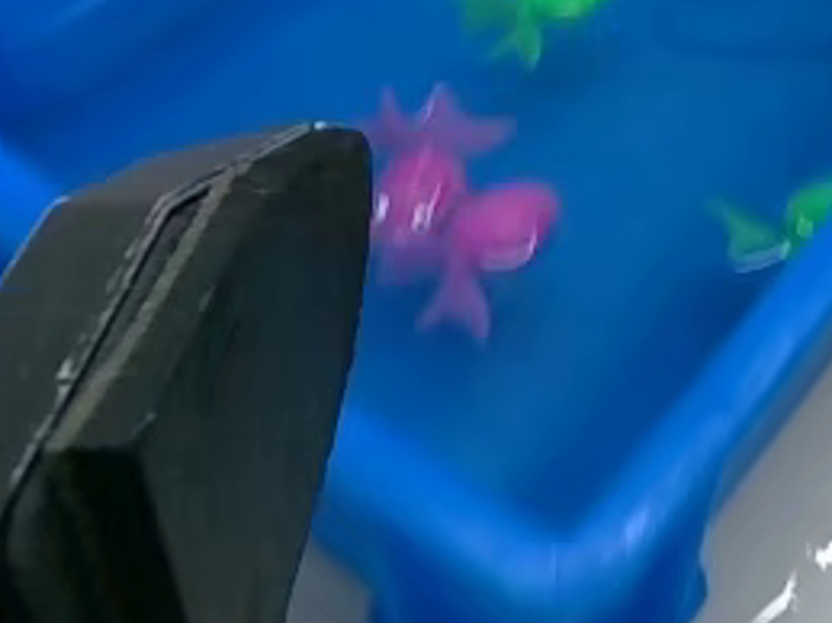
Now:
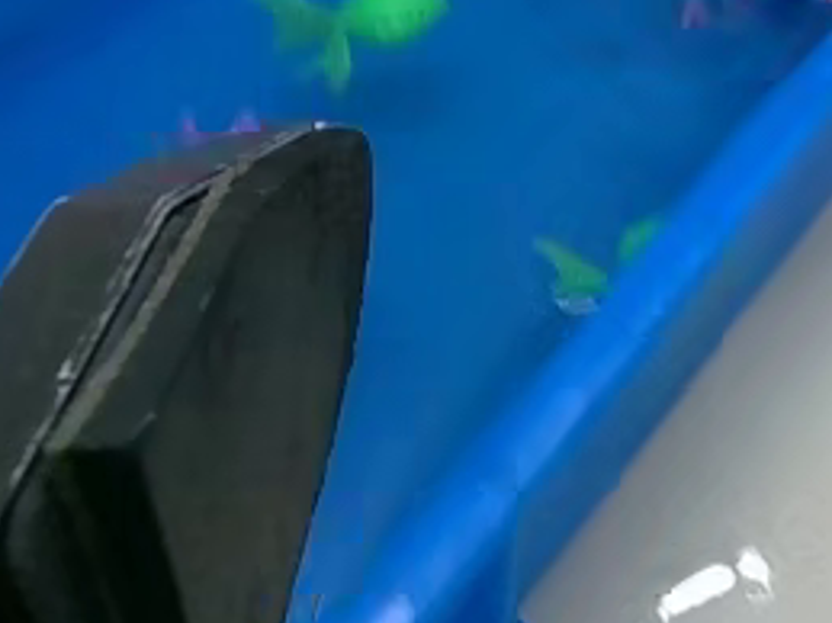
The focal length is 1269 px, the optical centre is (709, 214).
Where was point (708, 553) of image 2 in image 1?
out of view
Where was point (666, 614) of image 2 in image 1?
[824, 563]
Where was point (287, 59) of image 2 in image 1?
[476, 39]
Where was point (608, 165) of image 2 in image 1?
[768, 140]
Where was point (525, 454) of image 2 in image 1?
[738, 388]
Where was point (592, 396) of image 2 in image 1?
[795, 339]
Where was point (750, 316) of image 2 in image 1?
out of view
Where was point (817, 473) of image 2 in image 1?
out of view
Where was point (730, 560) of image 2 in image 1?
out of view
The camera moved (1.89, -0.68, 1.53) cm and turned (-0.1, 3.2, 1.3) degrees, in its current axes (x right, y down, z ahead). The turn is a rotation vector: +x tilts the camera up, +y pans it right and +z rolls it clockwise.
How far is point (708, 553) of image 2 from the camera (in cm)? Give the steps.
In image 1: out of view, so can't triangulate
Depth by eye ≈ 23.9 cm
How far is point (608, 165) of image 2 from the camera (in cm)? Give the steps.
In image 1: (768, 140)
Lens distortion: small
With the camera's turn undone = (768, 140) rotated by (0.1, -3.2, -1.3) degrees = (695, 137)
Shift in x = 695 − 608 = 87 px
Pixels from centre = 695 − 709 = -14 px
Depth = (focal length × move right − pixels from centre × move ahead) ÷ shift = (1269 × 1.89 − (-14) × 1.53) ÷ 87 = (2398.41 − (-21.42)) ÷ 87 = 2419.83 ÷ 87 = 27.8 cm
